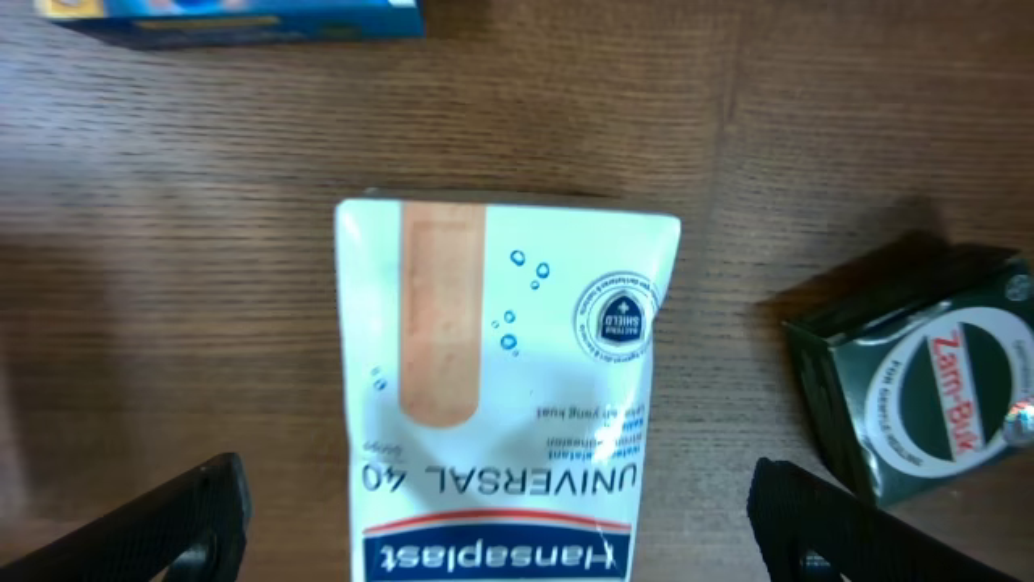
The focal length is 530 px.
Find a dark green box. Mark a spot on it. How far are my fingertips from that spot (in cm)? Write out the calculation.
Where the fingertips would meet: pixel (511, 481), depth ≈ 9.5 cm
Dark green box: pixel (913, 354), depth ≈ 15.3 cm
Ahead = object depth − fingertip depth = 15.3 − 9.5 = 5.8 cm
Right of the fingertips ≈ 11.9 cm
Down from the fingertips ≈ -1.5 cm
Distance = √(ahead² + right² + down²) = √(5.8² + 11.9² + (-1.5)²) = 13.3 cm
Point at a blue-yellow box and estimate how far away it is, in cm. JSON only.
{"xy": [357, 23], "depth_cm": 13.0}
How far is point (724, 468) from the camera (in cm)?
18.9
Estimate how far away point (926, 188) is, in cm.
17.3
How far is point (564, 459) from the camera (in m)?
0.132
